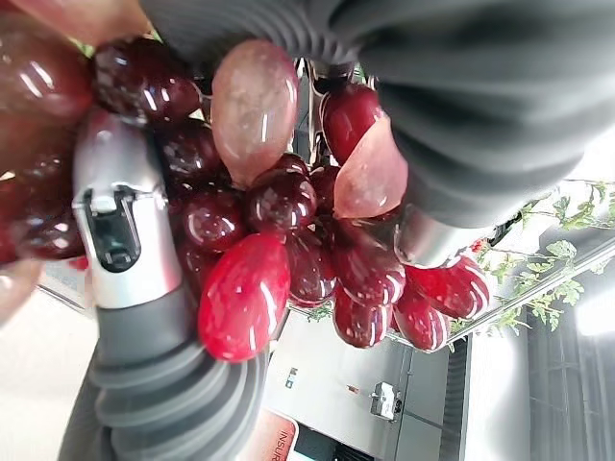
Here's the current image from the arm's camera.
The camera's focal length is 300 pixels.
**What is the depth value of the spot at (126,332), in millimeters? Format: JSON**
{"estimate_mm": 88}

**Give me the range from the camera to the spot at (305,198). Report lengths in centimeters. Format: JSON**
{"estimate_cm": 8.8}

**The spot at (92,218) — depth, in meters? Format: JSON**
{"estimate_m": 0.078}

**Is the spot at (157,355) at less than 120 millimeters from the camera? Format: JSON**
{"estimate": true}

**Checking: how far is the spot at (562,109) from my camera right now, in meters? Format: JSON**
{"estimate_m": 0.045}

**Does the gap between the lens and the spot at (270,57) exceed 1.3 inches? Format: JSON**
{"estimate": true}

